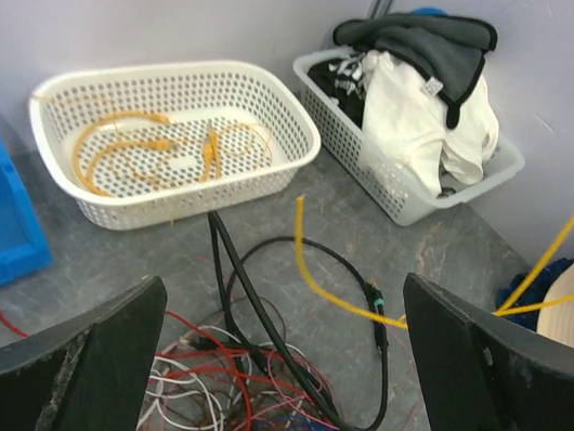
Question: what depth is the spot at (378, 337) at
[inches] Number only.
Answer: 20.8

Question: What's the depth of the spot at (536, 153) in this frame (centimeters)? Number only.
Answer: 67.4

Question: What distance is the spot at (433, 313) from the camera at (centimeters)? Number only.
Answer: 11.6

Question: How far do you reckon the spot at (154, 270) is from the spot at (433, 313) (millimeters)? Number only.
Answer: 448

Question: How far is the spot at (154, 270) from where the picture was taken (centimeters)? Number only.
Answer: 51.4

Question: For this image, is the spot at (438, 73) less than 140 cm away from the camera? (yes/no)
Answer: Yes

